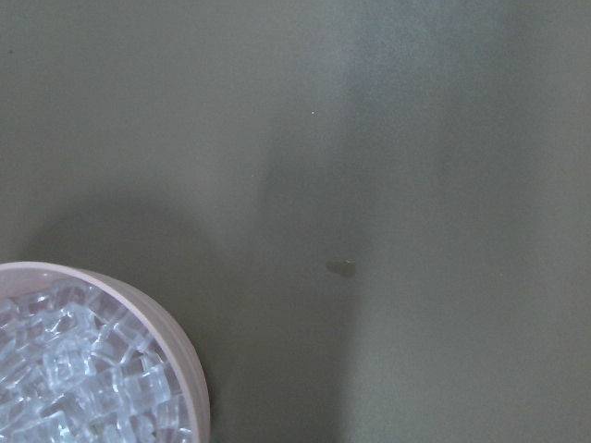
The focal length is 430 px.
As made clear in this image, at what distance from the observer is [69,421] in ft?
0.883

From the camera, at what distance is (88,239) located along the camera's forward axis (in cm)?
34.1

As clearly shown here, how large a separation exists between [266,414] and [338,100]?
0.238 metres

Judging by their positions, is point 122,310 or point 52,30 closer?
point 122,310

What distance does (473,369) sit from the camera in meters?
0.296

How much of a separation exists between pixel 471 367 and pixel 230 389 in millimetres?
174

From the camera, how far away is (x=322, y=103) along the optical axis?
0.318 meters

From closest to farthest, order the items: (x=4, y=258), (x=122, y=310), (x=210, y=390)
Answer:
(x=122, y=310)
(x=210, y=390)
(x=4, y=258)

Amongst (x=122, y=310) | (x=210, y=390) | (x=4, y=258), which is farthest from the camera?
(x=4, y=258)

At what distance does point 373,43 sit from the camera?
31.4 centimetres

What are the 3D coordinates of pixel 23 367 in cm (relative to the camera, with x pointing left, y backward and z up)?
(17.8, -27.9, -9.5)

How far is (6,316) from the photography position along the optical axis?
11.33 inches

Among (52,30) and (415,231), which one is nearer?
(415,231)

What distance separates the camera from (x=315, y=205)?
316 mm

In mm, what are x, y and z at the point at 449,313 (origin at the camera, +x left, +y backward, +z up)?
(-108, -300, -64)

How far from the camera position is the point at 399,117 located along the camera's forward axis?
30.9cm

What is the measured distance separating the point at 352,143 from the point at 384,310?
123 millimetres

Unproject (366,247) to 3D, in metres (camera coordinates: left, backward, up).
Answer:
(-0.052, -0.310, -0.019)

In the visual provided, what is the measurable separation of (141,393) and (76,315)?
67 mm

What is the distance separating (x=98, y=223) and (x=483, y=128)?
0.981 ft

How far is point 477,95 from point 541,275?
0.434ft

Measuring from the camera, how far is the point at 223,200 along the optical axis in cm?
32.6

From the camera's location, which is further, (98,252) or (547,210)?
(98,252)
